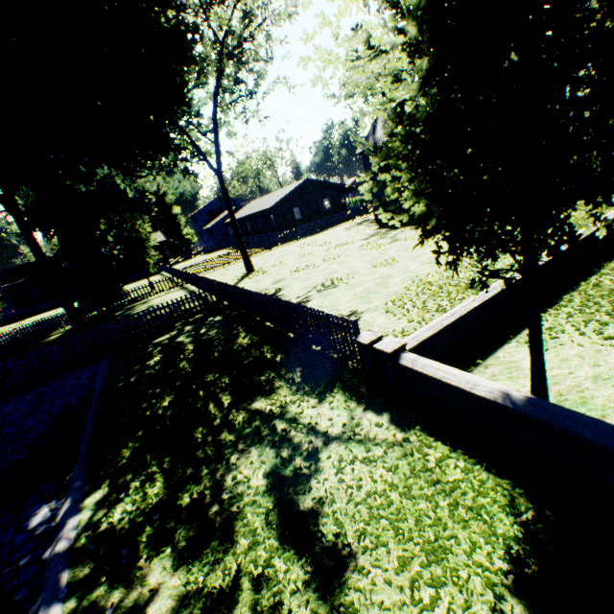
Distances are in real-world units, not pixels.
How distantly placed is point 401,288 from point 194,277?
54.9 feet

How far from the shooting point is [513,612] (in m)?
2.74

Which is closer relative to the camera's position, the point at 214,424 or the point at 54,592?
the point at 54,592

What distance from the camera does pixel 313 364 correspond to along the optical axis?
777 cm

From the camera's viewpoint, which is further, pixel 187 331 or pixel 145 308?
pixel 145 308

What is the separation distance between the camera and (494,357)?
6121 millimetres

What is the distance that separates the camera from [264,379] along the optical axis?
7.73 m

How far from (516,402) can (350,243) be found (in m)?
20.9

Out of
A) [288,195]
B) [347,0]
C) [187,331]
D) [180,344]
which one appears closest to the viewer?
[347,0]

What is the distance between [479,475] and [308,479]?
2334mm

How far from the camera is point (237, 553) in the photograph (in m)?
3.84

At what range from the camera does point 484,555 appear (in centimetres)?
313

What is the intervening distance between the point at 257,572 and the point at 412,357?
3.75 meters

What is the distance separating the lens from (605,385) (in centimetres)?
475

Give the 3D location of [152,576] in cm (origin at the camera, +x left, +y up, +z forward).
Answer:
(199, -345, 394)

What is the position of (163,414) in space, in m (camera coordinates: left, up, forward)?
(3.54, -2.67, 7.59)

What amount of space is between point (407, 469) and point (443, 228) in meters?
3.43

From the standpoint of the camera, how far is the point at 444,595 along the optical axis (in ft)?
9.61

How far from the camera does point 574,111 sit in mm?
3340

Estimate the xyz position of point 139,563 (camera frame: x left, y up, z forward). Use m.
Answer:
(2.26, -3.46, 4.14)

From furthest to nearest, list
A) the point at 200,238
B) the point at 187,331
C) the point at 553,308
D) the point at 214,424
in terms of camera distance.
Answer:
the point at 200,238 > the point at 187,331 > the point at 553,308 > the point at 214,424

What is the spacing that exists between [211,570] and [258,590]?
28.8 inches

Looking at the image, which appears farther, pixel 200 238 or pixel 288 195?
pixel 200 238
